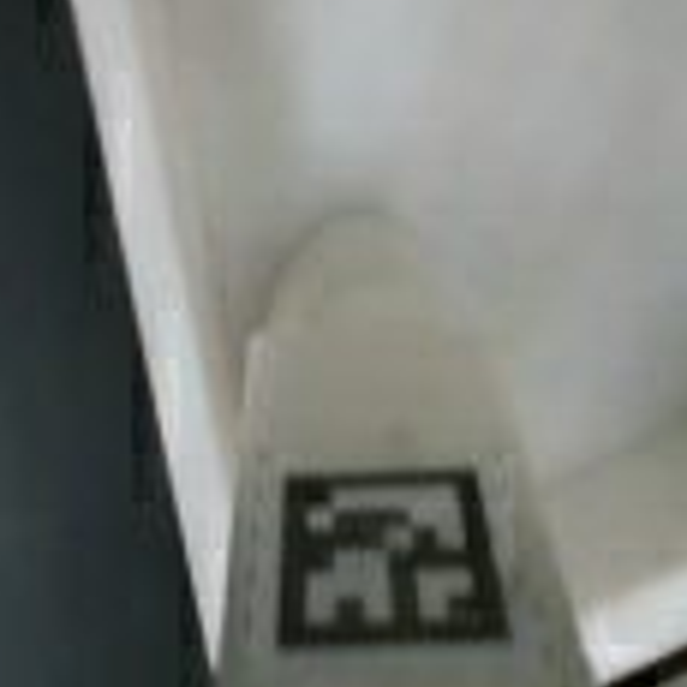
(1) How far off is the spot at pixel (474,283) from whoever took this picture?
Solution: 0.150 m
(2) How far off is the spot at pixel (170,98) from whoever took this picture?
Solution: 0.135 m
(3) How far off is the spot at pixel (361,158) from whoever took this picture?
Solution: 0.146 m
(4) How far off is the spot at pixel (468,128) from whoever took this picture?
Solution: 0.146 m
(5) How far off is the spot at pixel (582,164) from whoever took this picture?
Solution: 0.148 m
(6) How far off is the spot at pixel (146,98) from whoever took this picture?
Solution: 0.117 m
